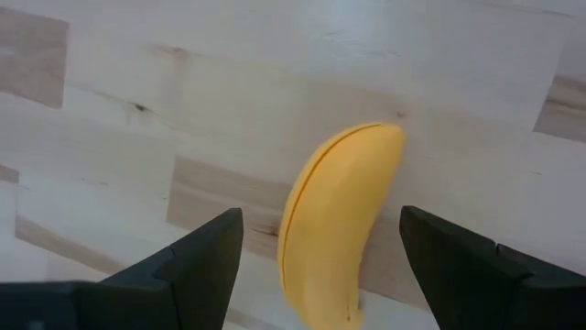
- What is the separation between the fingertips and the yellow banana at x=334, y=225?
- Around 0.7 centimetres, I'd say.
